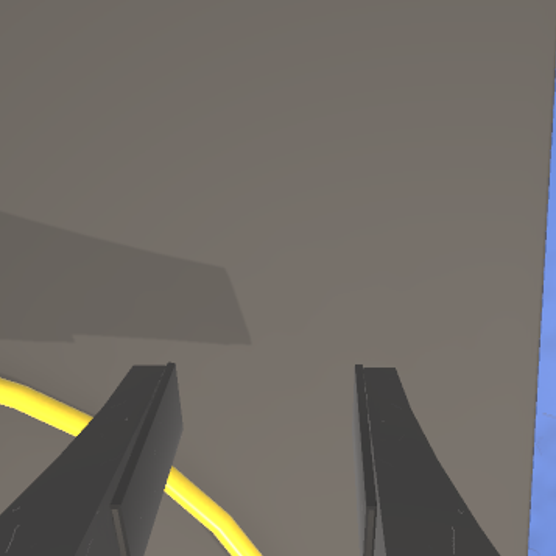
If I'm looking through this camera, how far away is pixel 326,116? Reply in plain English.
I'd estimate 133 millimetres.

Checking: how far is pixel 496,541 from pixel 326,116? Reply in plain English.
My estimate is 109 millimetres.

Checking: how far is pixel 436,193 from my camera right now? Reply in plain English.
About 133 millimetres from the camera.

